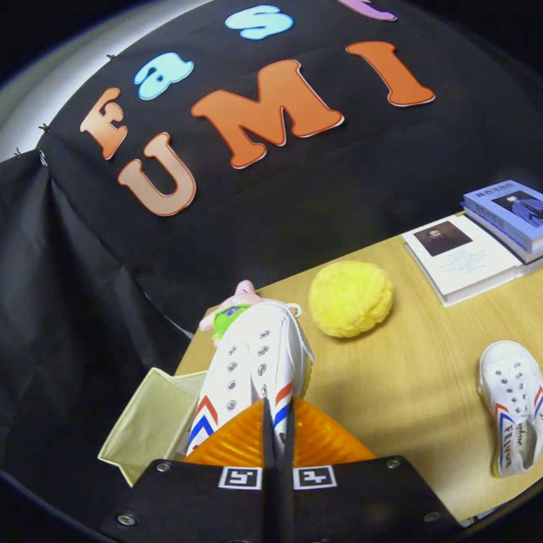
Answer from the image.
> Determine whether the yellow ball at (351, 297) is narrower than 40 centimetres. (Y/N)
Y.
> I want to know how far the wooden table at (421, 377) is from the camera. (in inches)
The depth is 12.5 inches.
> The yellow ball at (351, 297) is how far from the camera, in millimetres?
I'd estimate 409 millimetres.
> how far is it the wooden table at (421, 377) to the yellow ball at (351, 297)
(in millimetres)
approx 185 millimetres
